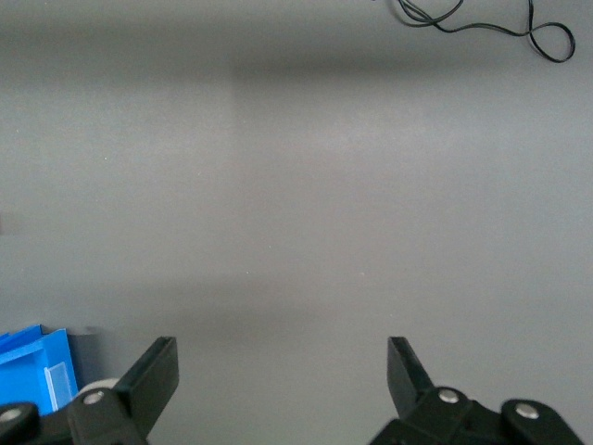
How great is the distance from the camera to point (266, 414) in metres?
0.629

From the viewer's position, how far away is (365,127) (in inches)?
22.28

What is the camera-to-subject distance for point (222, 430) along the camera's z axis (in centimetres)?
63.5

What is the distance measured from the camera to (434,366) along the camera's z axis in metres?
0.612

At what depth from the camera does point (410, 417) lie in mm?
93

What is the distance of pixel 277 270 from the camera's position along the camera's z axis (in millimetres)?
598

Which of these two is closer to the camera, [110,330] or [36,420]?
[36,420]

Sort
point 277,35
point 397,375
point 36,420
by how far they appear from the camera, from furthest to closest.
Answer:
1. point 277,35
2. point 397,375
3. point 36,420

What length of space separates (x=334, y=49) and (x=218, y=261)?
0.386 m

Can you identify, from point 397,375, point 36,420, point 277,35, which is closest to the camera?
point 36,420

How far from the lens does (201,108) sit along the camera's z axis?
568mm

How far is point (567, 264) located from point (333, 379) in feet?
1.428

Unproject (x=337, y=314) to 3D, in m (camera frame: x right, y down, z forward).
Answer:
(0.066, 0.153, 0.605)

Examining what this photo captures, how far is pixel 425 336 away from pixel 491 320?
11.3cm

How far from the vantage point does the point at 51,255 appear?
60.5cm

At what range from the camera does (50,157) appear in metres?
0.584

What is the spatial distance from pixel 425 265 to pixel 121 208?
20.15 inches

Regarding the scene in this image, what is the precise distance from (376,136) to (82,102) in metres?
0.475

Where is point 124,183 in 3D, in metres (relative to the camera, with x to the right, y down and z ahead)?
(-0.286, -0.067, 0.586)

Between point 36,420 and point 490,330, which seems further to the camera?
point 490,330

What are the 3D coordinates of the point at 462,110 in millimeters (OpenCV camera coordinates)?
(257, -177, 559)

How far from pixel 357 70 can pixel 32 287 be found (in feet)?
2.145

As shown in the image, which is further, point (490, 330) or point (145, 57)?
point (490, 330)
